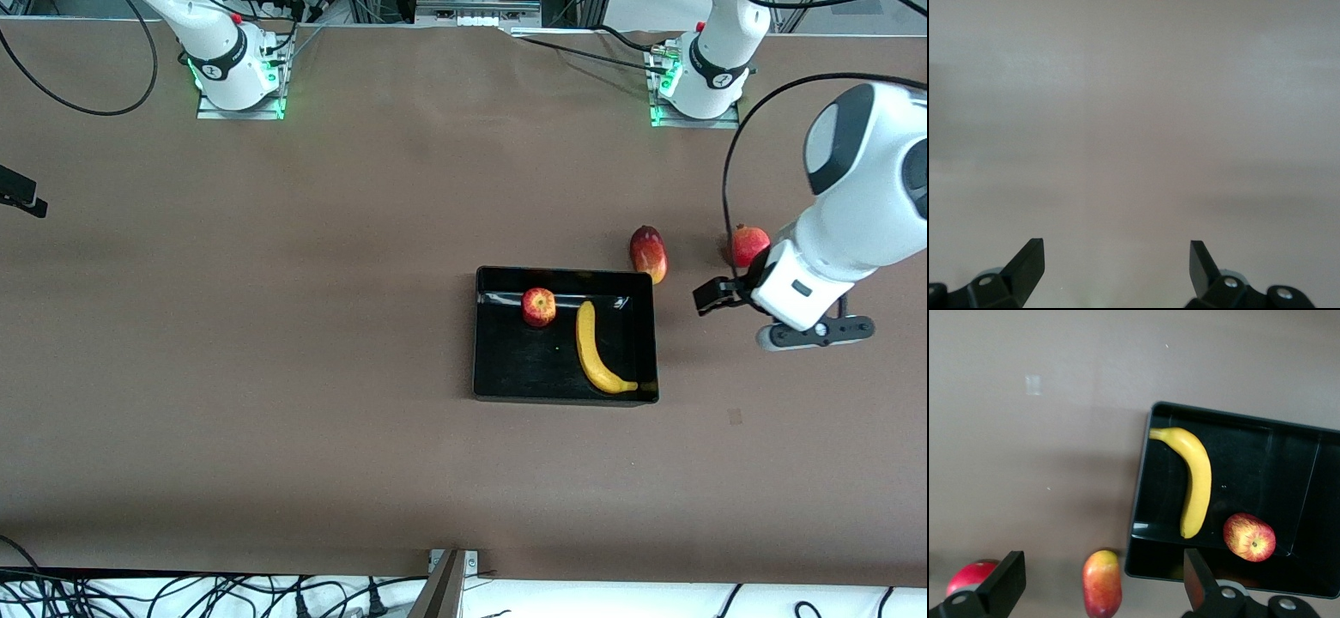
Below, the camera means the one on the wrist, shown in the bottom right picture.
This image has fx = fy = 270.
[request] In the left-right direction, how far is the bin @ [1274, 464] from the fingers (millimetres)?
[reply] 270 mm to the right
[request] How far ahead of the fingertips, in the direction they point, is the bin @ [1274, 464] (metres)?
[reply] Around 0.300 m
